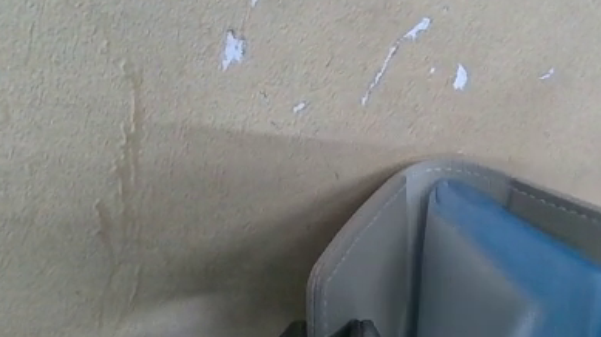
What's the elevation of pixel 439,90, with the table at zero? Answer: 0.0 cm
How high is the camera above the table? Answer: 14.3 cm
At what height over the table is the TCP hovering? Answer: 3.0 cm
